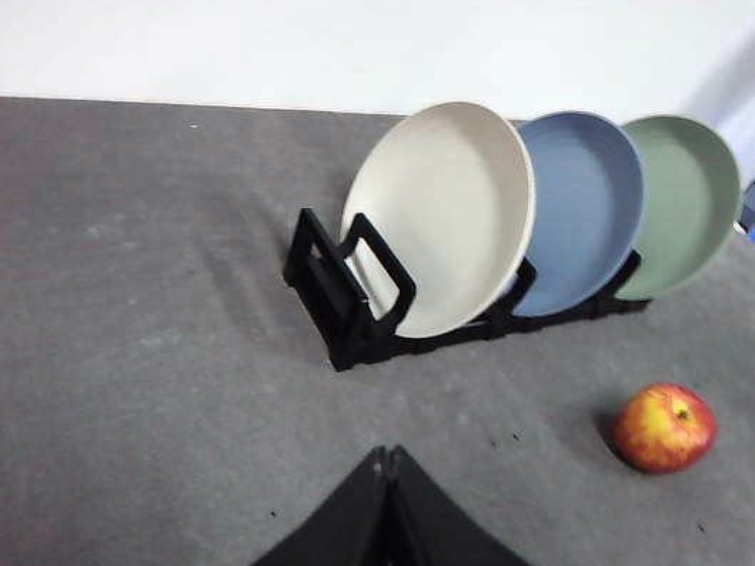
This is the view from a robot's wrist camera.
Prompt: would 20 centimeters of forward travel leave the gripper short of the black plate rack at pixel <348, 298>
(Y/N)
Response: Y

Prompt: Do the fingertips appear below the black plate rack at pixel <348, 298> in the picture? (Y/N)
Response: Y

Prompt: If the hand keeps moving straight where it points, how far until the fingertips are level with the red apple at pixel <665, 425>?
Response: roughly 34.7 centimeters

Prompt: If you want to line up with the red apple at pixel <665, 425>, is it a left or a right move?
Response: right

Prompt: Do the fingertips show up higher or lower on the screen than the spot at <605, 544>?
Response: higher

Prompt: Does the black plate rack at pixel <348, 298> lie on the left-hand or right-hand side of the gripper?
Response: left

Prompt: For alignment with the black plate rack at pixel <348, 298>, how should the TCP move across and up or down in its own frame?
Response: 3.2 centimeters to the left; 8.4 centimeters down

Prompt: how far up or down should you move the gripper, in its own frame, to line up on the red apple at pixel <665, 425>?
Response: 17.6 centimeters down

